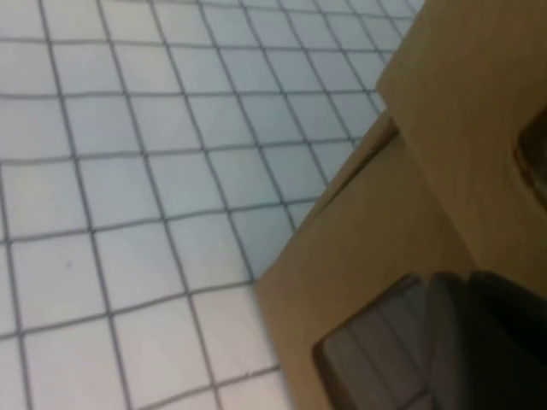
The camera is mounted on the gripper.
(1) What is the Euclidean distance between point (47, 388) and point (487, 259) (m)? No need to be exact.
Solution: Roughly 0.20 m.
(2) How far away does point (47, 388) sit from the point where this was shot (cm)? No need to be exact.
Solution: It's roughly 24 cm from the lens.
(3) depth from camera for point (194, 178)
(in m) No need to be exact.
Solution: Depth: 0.33 m.
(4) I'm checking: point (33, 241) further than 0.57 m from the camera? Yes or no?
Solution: no
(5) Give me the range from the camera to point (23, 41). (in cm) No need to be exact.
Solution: Its depth is about 33 cm.
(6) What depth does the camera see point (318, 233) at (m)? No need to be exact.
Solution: Point (318, 233) sits about 0.22 m away.
